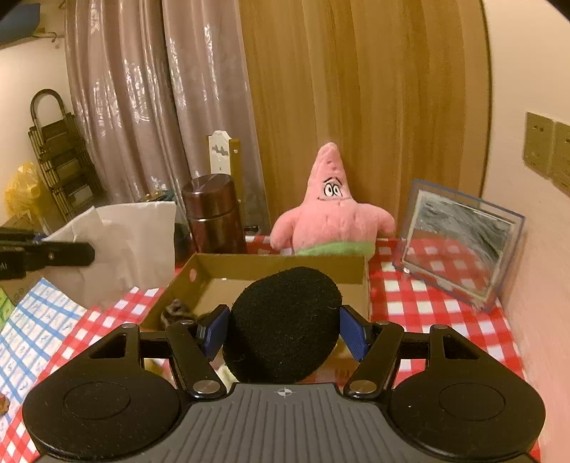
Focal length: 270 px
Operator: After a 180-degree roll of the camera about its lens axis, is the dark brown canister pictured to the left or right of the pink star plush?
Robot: Right
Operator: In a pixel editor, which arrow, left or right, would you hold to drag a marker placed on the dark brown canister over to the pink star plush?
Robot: Right
